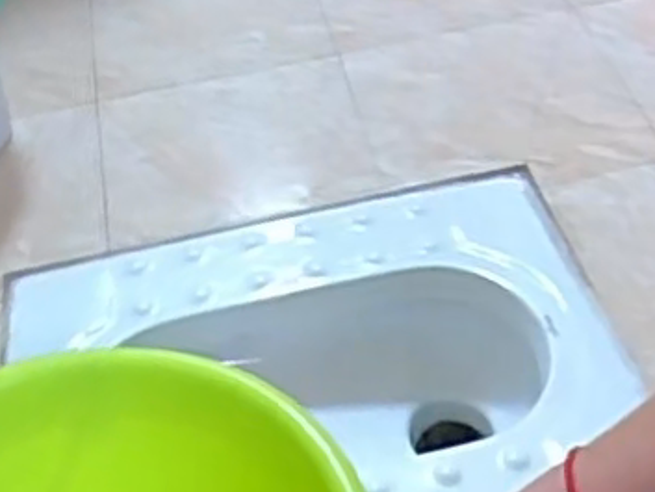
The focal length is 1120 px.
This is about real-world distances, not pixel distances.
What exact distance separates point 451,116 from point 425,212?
5.23 inches

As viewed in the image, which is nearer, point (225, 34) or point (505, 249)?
point (505, 249)

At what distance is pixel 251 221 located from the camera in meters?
1.165

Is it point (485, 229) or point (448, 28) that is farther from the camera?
point (448, 28)

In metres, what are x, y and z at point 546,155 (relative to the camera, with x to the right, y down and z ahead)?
(0.233, -0.097, 1.187)

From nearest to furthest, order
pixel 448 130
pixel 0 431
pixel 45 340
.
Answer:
pixel 0 431
pixel 45 340
pixel 448 130

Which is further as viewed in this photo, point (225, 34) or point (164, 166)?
point (225, 34)

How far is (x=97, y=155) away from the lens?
1248 mm

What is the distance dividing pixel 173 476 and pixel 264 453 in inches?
2.19

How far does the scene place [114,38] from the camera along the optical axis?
1418 millimetres

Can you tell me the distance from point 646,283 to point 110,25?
2.510ft

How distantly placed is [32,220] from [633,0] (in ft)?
2.510

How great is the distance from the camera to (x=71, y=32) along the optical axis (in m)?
1.413

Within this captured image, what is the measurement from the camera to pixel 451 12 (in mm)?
1378

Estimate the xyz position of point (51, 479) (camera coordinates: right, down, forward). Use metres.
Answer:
(-0.160, 0.134, 0.651)

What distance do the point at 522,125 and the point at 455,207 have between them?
0.437ft

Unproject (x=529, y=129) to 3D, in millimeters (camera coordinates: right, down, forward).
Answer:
(219, -127, 1211)

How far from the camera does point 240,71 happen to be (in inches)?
53.51

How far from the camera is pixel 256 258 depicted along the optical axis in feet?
3.709

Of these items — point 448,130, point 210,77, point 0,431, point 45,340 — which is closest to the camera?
point 0,431

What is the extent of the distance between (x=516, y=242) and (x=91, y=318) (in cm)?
42.6

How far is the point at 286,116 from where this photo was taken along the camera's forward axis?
128.5 centimetres

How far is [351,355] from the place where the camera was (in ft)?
3.738
